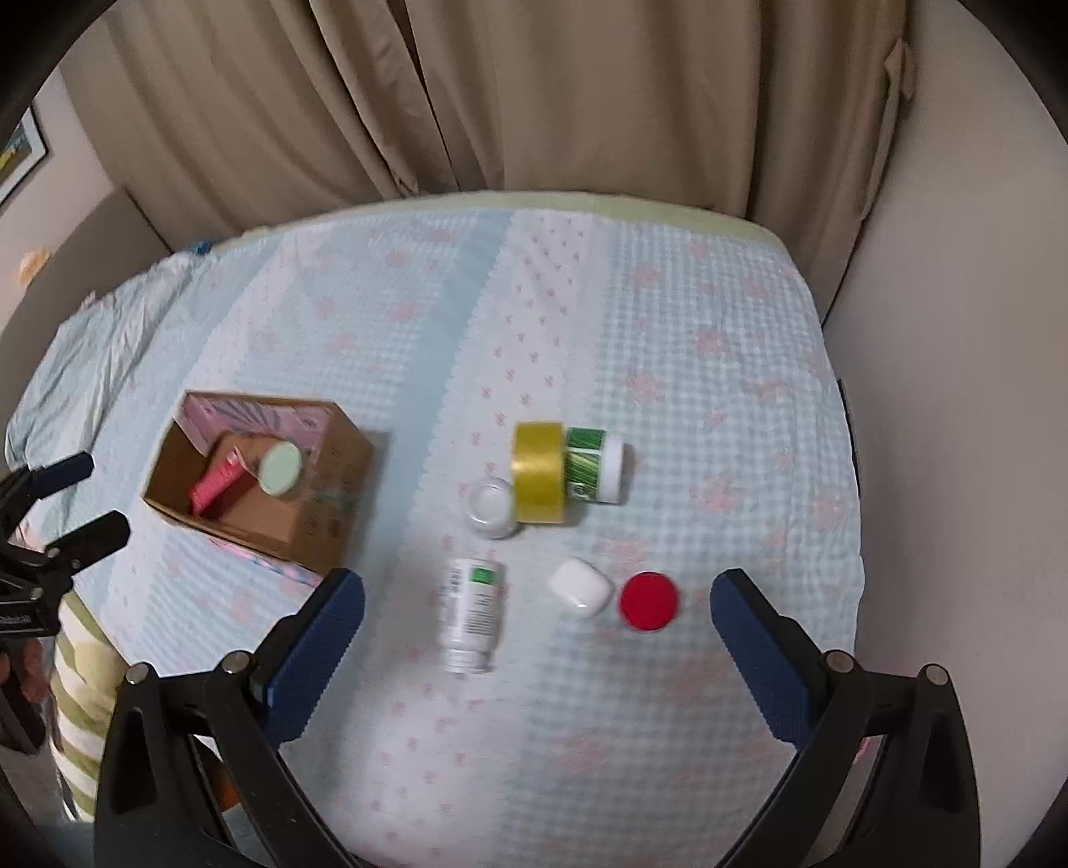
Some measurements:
If the open cardboard box at <334, 501> gets towed away from the middle of the image, which side goes first, right or left?
1. right 2. left
2

If a vertical crop line were drawn between the pale green lidded jar at <281, 469> and the yellow tape roll, which side, left or right, should you keep to retain the yellow tape roll?
1. left 2. right
2

If one person said the pale green lidded jar at <281, 469> is left of the green-labelled jar at <595, 465> and another said the green-labelled jar at <595, 465> is left of the pale green lidded jar at <281, 469>, which claim would be right, the first claim or the second claim?
1. the first claim 2. the second claim
1

